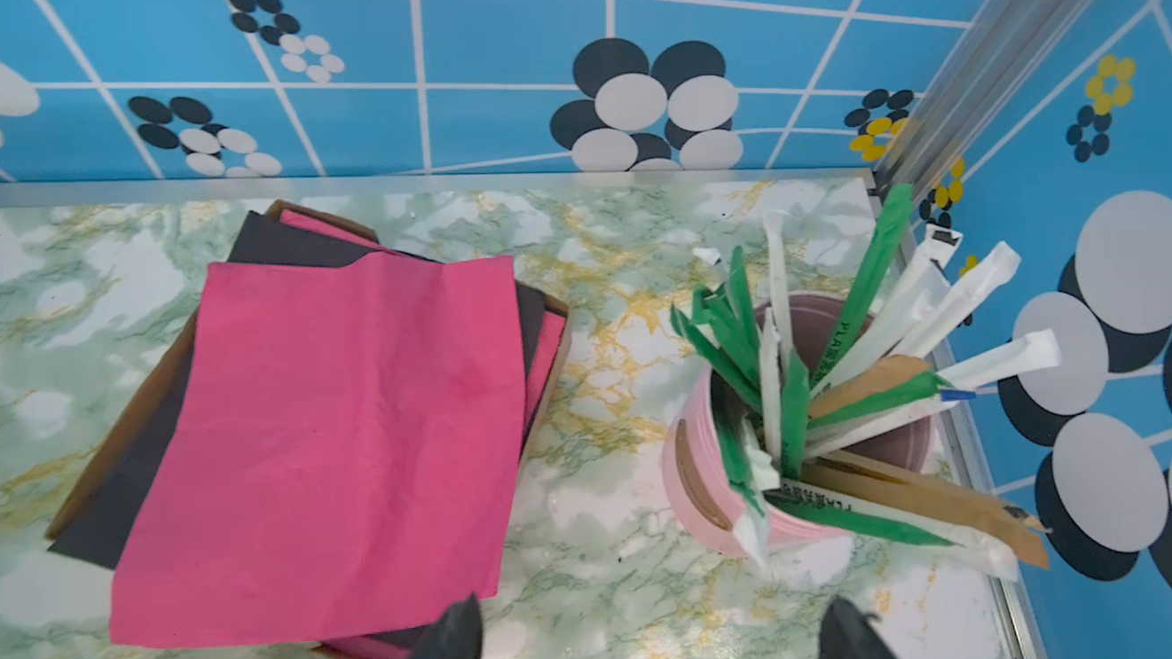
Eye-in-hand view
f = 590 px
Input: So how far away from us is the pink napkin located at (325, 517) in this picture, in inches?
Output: 12.4 in
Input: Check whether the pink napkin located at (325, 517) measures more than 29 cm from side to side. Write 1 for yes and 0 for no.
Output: 0
